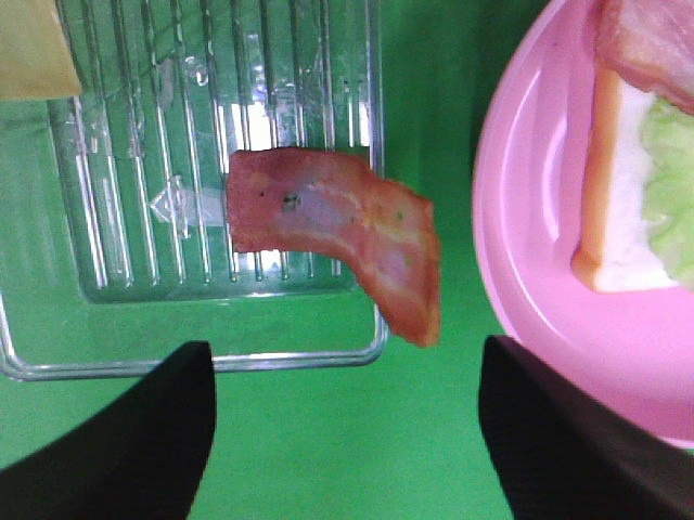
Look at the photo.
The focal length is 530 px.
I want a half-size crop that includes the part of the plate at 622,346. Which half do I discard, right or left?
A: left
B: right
A
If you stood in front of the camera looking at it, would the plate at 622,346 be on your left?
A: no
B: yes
B
